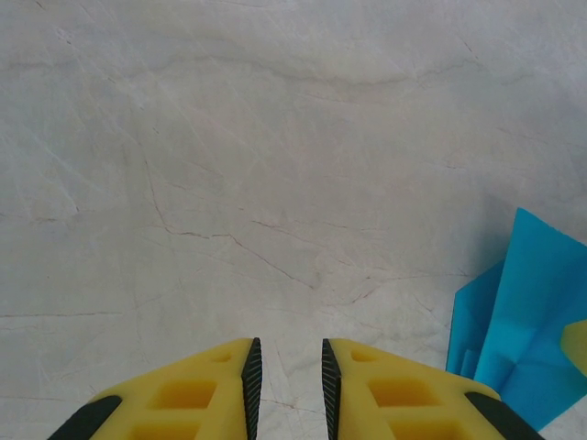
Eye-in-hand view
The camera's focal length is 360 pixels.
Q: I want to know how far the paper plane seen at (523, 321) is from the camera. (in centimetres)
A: About 23.8 centimetres
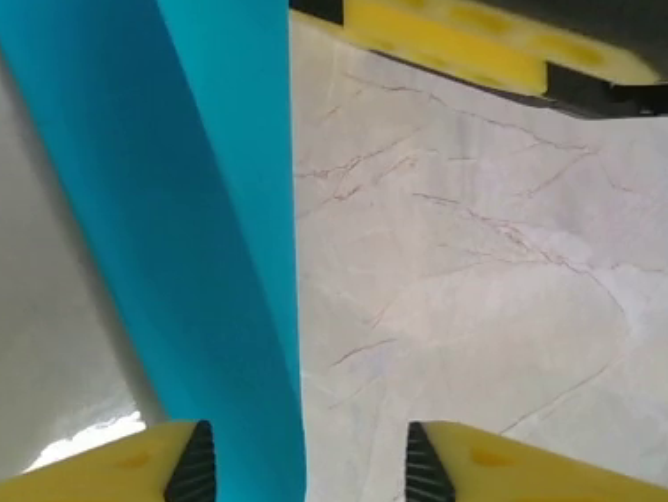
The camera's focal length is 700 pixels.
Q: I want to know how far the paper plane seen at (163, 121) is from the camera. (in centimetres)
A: About 10.0 centimetres
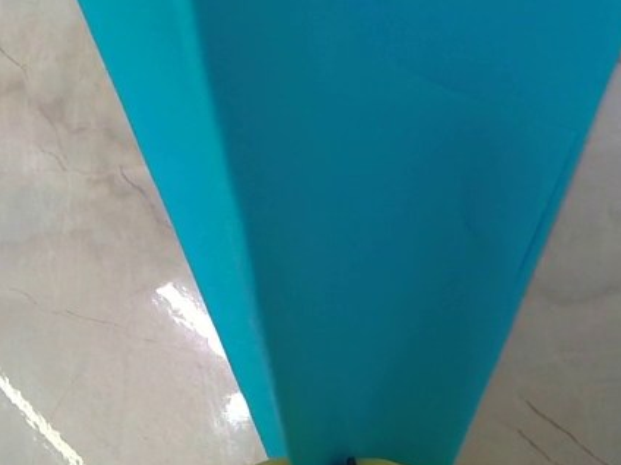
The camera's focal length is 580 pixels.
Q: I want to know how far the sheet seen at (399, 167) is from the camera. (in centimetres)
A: About 8.5 centimetres
